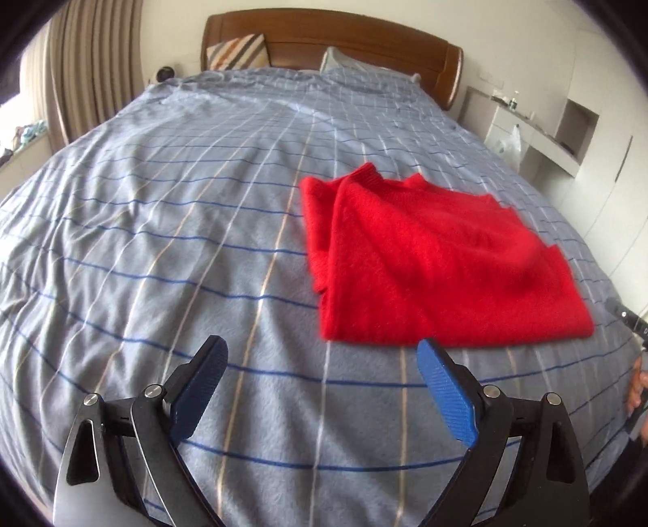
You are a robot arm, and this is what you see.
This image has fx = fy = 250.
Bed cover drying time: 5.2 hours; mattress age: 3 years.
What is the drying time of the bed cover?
The bed cover's drying time is 5.2 hours.
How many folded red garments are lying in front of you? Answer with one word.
One
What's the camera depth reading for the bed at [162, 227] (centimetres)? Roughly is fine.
20 centimetres
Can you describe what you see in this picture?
A folded red garment lies on a bed with a grey-blue plaid cover and a wooden headboard, with the gripper's two blue-padded fingers in the foreground.
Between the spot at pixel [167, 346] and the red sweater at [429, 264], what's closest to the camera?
the spot at pixel [167, 346]
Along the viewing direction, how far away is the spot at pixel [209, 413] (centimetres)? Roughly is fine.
11 centimetres
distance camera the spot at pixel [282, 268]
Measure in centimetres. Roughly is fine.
19 centimetres
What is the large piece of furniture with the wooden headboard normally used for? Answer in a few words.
Sleeping and resting on
